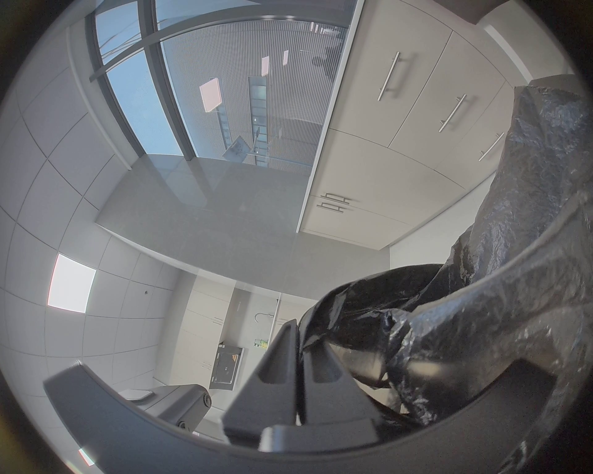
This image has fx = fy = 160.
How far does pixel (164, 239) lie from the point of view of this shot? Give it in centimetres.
100.6

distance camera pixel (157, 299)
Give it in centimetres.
203.4

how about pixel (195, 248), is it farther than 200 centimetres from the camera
No

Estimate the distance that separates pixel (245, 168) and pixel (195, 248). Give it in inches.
33.3

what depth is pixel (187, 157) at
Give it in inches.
51.6

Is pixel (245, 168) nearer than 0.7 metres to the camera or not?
No

